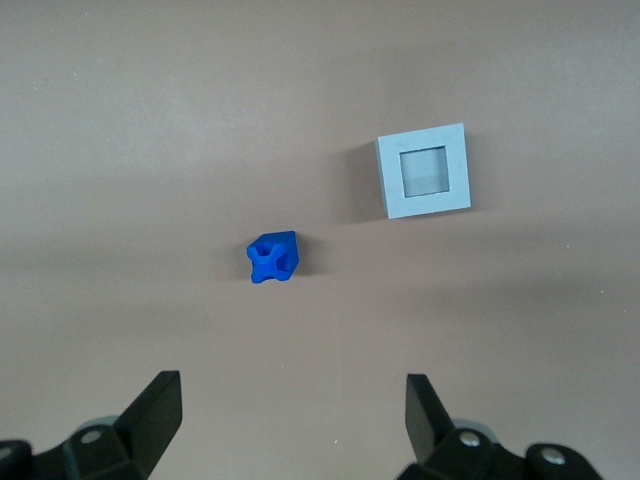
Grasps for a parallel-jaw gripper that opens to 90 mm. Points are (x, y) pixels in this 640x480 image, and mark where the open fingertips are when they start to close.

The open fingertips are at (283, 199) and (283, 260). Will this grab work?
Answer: No

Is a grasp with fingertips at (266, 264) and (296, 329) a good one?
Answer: No

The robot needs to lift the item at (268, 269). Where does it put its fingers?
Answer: [[271, 229], [273, 288]]

